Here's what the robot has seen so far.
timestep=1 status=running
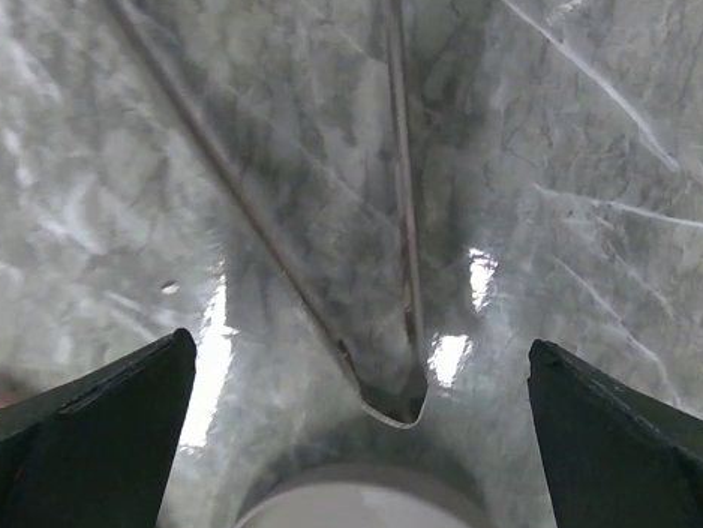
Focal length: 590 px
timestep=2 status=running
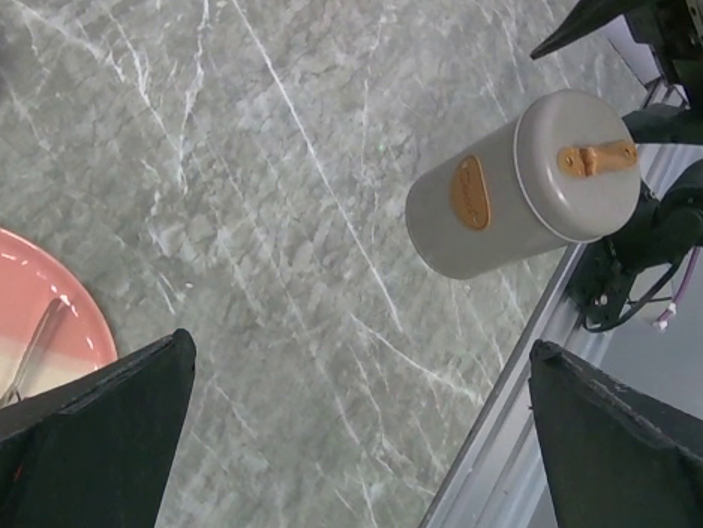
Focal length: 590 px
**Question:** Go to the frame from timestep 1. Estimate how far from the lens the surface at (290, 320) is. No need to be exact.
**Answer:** Approximately 20 cm.

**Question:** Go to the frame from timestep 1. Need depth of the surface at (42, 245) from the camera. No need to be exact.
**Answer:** Approximately 20 cm.

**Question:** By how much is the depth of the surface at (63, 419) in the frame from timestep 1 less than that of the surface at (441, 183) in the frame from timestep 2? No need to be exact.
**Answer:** 38 cm.

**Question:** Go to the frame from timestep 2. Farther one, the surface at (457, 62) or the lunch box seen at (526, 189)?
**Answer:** The surface at (457, 62).

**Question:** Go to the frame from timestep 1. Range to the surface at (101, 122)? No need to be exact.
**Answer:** Approximately 19 cm.

